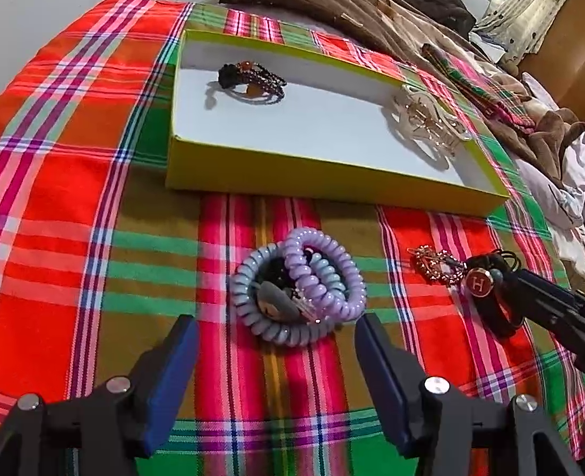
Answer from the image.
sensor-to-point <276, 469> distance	107 millimetres.
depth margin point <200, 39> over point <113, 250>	88 millimetres.
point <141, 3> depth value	281 millimetres.
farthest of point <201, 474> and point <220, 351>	Point <220, 351>.
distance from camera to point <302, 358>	141 millimetres.
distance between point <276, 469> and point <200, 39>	287 millimetres.
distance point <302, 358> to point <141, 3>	402 millimetres.
